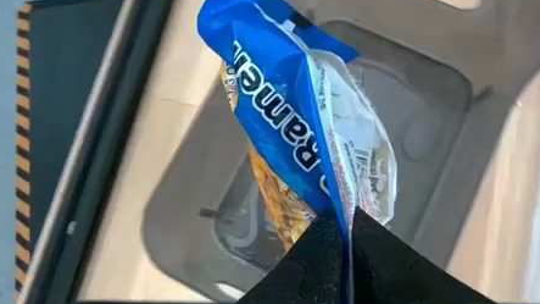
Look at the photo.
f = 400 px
farther item, point (434, 204) vs the blue noodle packet at (305, 130): point (434, 204)
camera range to point (179, 138): 10.6 inches
depth reading for point (51, 25): 50.0 inches
distance from camera to point (405, 265): 2.7 inches
point (369, 82) depth (from camera): 10.4 inches
camera depth of point (32, 88): 48.4 inches
depth of point (145, 195): 10.4 inches
